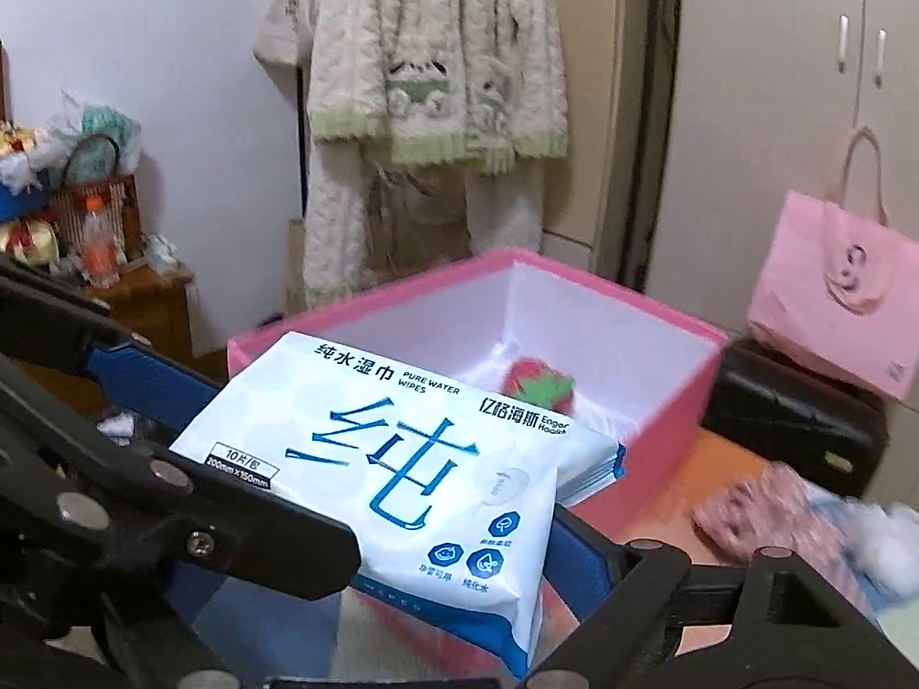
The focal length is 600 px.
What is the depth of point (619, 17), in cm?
101.0
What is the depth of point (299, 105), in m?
1.51
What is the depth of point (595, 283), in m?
0.46
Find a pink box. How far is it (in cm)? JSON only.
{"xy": [643, 363], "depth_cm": 44.3}
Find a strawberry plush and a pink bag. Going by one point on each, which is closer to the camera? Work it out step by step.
Strawberry plush: pixel (538, 385), depth ≈ 45.1 cm
Pink bag: pixel (847, 292), depth ≈ 73.1 cm
Comparison: 45.1 < 73.1
Closer: strawberry plush
